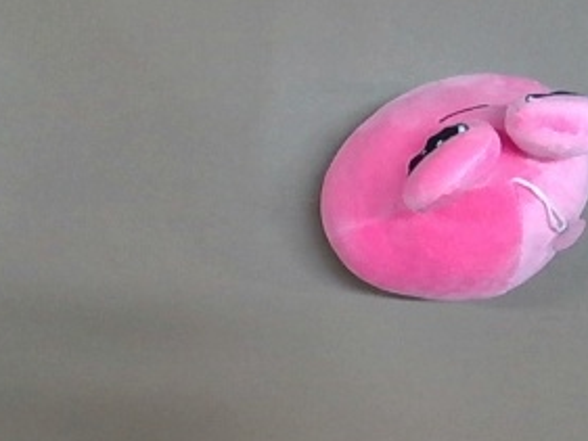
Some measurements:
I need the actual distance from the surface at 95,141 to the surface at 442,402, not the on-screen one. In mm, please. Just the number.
345

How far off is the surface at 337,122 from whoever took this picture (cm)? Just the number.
64.3

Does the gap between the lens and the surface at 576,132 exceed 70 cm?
No.

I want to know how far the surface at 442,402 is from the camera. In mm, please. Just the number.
644

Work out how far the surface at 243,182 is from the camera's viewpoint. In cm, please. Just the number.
64.3

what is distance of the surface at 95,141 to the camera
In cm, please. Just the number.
64.3

